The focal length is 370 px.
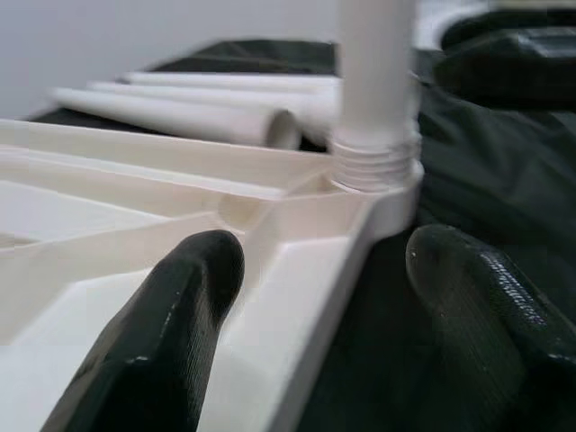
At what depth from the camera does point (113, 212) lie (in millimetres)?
253

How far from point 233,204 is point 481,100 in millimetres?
137

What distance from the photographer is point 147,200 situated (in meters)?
0.25

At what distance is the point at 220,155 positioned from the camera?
0.25m

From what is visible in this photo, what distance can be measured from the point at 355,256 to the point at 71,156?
26.5 cm

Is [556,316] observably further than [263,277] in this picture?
No

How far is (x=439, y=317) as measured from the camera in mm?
86

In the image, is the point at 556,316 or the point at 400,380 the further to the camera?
the point at 400,380

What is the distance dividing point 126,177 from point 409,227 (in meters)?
0.19

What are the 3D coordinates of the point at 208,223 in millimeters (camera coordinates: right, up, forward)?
(-48, -5, 213)

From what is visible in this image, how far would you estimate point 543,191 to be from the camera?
0.761 feet

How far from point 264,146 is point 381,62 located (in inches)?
4.76

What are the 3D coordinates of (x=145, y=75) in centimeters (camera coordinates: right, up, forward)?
(-17.8, 17.3, 44.5)

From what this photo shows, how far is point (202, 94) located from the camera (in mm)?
345

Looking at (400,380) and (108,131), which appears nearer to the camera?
(400,380)

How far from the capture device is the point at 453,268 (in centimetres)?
7.8

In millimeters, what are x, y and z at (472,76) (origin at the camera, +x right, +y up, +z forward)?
(80, 61, 158)

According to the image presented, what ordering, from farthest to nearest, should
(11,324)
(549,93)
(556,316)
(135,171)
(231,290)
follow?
(135,171) > (11,324) > (549,93) > (231,290) > (556,316)

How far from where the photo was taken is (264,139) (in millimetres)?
264

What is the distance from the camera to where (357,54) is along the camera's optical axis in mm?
161

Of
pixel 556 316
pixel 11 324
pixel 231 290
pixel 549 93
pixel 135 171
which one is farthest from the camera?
pixel 135 171

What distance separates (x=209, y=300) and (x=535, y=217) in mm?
213

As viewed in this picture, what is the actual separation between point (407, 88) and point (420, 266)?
10.7 centimetres
